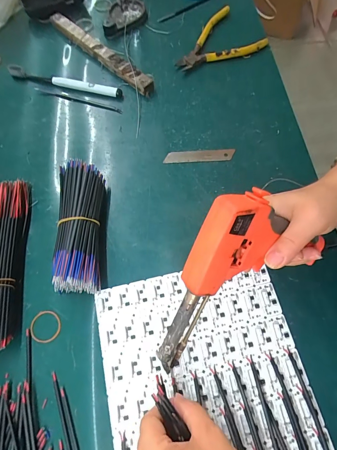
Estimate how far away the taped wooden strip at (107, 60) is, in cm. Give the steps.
Endpoints: (52, 16), (153, 90)
Physical span ≈ 19.9 cm
Span in pixels = √((153 − 52)² + (90 − 16)²) = 125 px
Focal length ≈ 280 px
Distance from the camera = focal length × physical span / span in pixels = 280 × 19.9 / 125 = 44.6 cm
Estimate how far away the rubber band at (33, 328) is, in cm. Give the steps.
Endpoints: (45, 310), (45, 343)
Physical span ≈ 3.7 cm
Span in pixels = 343 − 310 = 33 px
Distance from the camera = focal length × physical span / span in pixels = 280 × 3.7 / 33 = 31.4 cm
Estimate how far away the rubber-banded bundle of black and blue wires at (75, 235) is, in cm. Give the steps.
Endpoints: (82, 161), (74, 293)
Physical span ≈ 15.3 cm
Span in pixels = √((82 − 74)² + (293 − 161)²) = 132 px
Distance from the camera = focal length × physical span / span in pixels = 280 × 15.3 / 132 = 32.5 cm
